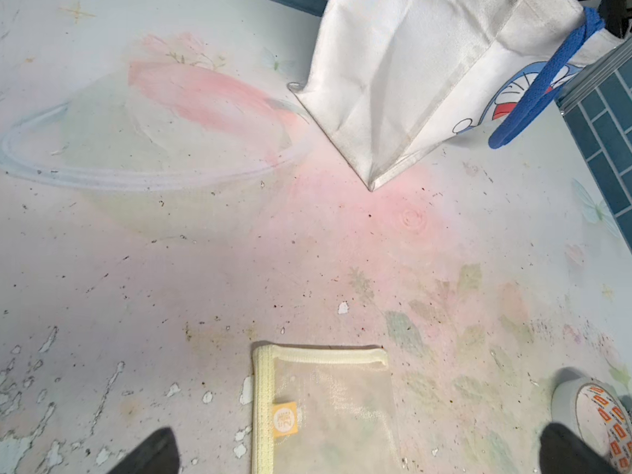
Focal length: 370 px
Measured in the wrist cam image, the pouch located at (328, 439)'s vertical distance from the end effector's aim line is 7.1 inches down.
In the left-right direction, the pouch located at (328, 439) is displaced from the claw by 0.9 inches to the left.
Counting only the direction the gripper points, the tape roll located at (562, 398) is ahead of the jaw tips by 8.1 inches.
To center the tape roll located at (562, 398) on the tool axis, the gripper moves 8.5 inches to the right and 9.7 inches down.
